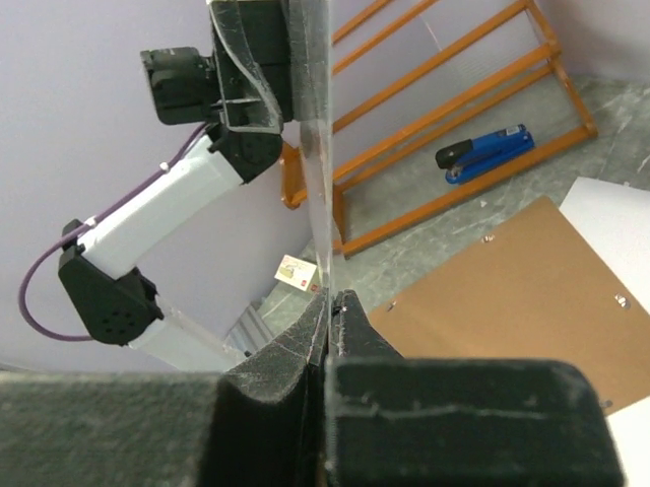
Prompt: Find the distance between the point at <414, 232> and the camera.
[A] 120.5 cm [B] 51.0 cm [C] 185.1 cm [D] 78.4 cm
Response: D

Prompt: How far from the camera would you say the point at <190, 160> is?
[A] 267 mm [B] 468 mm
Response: B

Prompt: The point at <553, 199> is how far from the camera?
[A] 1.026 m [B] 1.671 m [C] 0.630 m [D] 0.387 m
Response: C

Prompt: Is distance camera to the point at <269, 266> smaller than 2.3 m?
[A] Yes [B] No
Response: A

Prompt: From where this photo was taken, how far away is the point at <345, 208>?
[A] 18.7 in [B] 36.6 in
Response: B

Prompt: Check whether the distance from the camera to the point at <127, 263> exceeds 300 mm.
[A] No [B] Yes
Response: B

